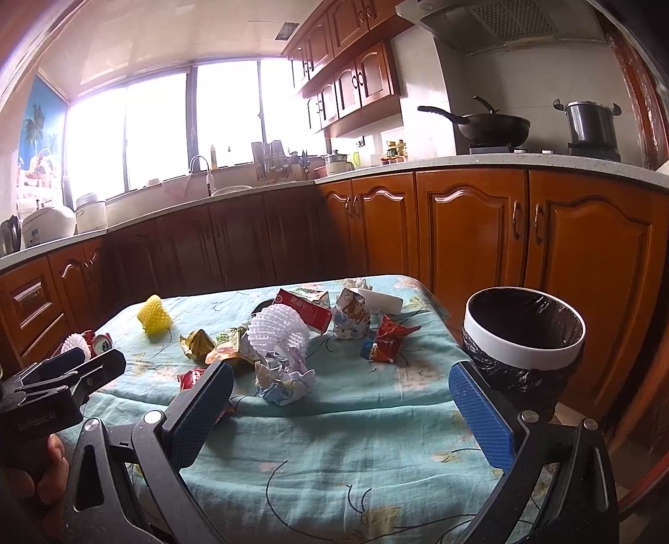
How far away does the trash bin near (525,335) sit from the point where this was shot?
From the viewpoint of this photo, the trash bin near (525,335) is 38.6 centimeters away.

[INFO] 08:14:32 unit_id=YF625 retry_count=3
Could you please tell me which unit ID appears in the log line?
The unit ID in the log line is YF625.

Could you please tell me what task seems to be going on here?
Clearing rubbish off a table

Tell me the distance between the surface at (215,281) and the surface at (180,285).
The surface at (215,281) and the surface at (180,285) sit about 23.9 centimeters from each other.

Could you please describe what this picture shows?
A gripper reaches over a cloth-covered table scattered with wrappers and packaging, in a kitchen with brown wooden cabinets, a wok and a pot on the counter.

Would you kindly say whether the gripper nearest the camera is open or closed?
The gripper is open, with its two jaws spread wide apart.

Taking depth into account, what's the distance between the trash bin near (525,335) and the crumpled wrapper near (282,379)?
As the crow flies, the trash bin near (525,335) to the crumpled wrapper near (282,379) is 42.6 centimeters.

